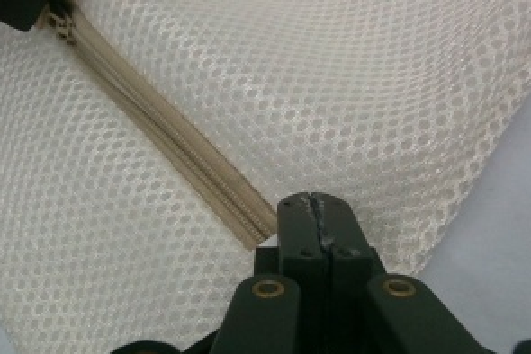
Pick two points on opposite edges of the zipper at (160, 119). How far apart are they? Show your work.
Physical size ~ 1.1 cm
Edges: (146, 133), (174, 107)
Size in the image = sqrt((174 - 146)**2 + (133 - 107)**2) = 38 px
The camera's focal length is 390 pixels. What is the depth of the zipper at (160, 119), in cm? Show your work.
Distance = focal length * physical size / size in the image = 390 * 1.1 / 38 = 11.3 cm
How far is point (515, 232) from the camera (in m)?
0.11
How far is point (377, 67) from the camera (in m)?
0.11
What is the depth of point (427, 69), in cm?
10.5
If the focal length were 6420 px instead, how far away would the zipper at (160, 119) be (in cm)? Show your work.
Distance = focal length * physical size / size in the image = 6420 * 1.1 / 38 = 185.8 cm
